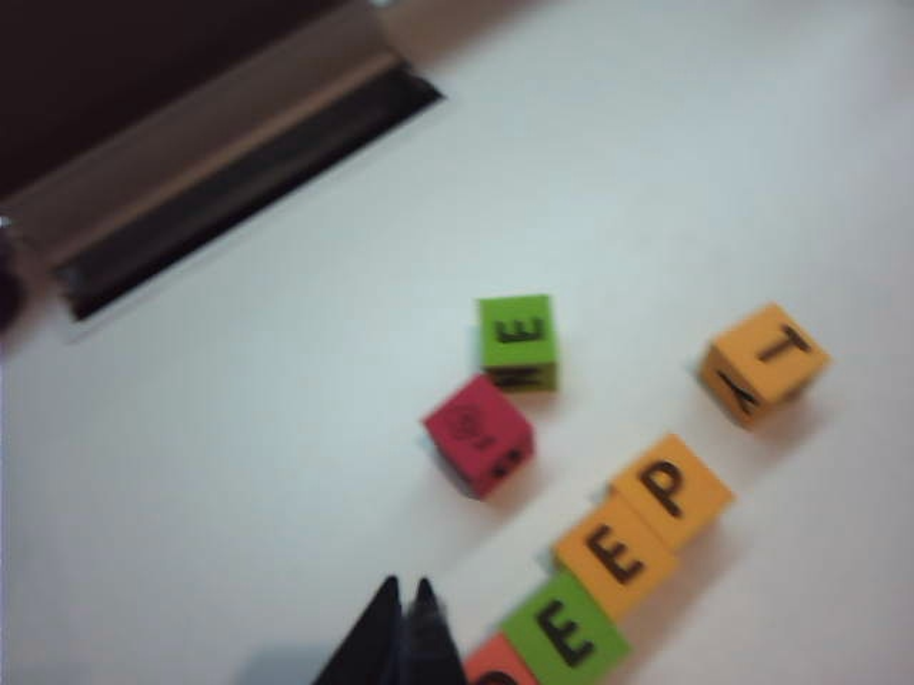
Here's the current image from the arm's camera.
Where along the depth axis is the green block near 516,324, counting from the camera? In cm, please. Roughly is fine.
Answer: 43cm
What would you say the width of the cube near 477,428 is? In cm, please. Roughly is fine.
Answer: 5cm
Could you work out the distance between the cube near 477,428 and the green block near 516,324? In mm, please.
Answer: 77mm
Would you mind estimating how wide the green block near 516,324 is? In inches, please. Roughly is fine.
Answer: 2in
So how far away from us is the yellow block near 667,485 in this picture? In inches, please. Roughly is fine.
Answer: 15in
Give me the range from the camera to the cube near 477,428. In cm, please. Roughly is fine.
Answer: 40cm
